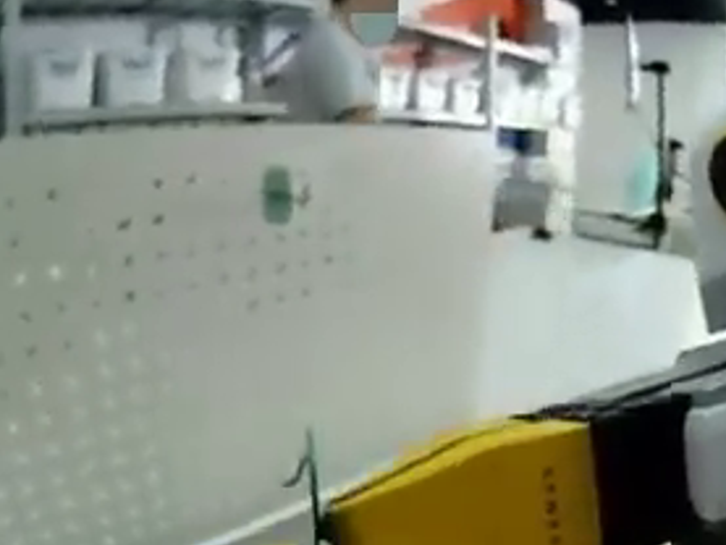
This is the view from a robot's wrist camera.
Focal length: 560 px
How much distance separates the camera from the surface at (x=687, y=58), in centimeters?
452.6 centimeters.
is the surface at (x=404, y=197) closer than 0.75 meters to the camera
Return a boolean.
True
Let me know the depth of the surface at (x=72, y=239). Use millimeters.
332 millimeters.
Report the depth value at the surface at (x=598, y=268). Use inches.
61.5 inches.
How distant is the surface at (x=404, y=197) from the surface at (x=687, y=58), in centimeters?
549.8 centimeters.
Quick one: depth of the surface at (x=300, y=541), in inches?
18.7 inches.
